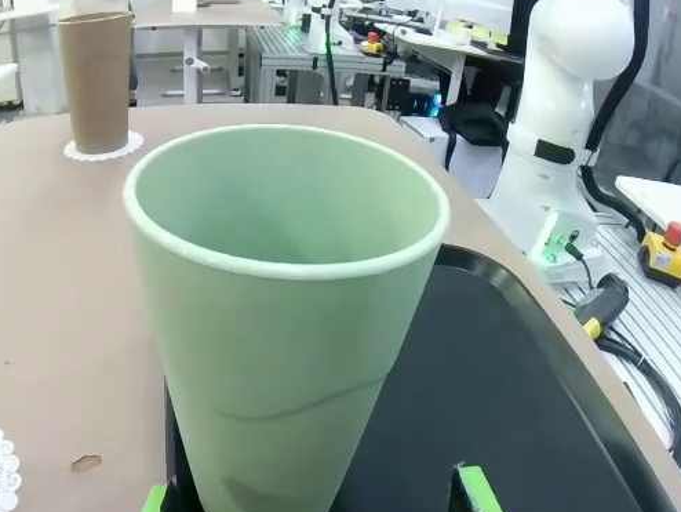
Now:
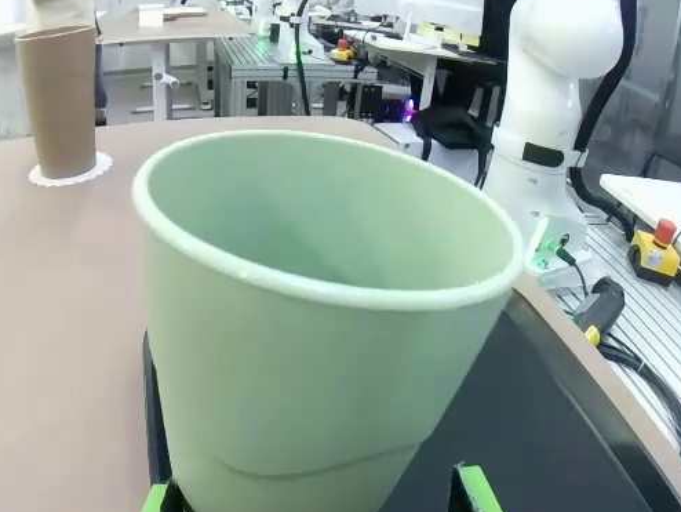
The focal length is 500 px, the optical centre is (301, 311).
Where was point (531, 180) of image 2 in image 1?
[542, 175]
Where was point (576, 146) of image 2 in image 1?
[588, 146]
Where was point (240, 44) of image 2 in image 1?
[271, 33]
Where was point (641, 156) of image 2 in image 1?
[665, 162]
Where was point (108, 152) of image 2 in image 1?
[139, 131]
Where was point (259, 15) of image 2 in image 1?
[291, 5]
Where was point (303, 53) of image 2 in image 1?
[333, 44]
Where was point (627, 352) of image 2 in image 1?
[628, 347]
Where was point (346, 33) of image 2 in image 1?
[377, 26]
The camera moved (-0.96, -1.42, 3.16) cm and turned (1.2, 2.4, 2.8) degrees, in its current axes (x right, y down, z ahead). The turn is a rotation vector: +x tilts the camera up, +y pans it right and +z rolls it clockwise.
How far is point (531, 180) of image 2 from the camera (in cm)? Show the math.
Match in image 1: (542, 175)
Lens distortion: too large to triangulate
Depth ≈ 59.6 cm
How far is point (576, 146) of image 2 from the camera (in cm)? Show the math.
Match in image 1: (588, 146)
Lens distortion: too large to triangulate
Depth ≈ 57.7 cm
